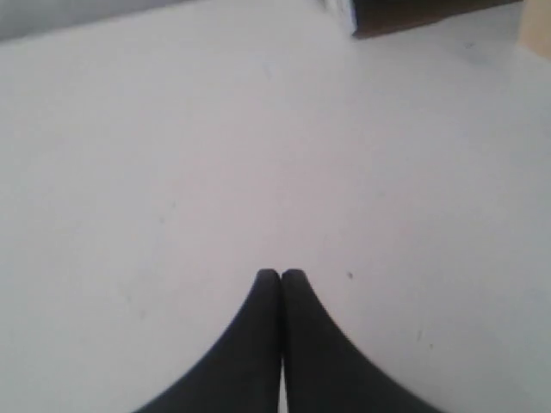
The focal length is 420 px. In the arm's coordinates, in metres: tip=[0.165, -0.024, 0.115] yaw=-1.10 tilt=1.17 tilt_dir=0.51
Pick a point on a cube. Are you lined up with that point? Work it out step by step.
Cube: at (538, 35)
Going straight down, the gripper lands: below the picture
Offset right in the picture: about 0.245 m
Offset up in the picture: about 0.335 m
Picture right, in the arm's axes = (cos(yaw), sin(yaw)) = (cos(-1.10), sin(-1.10)) = (0.454, -0.891)
Picture up, in the arm's axes = (-sin(yaw), cos(yaw)) = (0.891, 0.454)
Move = offset right * picture right + offset up * picture up = 0.245 * (0.454, -0.891) + 0.335 * (0.891, 0.454) = (0.410, -0.066) m
Target = tip + move = (0.165, -0.024) + (0.410, -0.066) = (0.575, -0.090) m
Distance to move = sqrt(0.410^2 + (-0.066)^2) = 0.415 m
Lined up (within 0.02 m)? 0.415 >= 0.02, so no
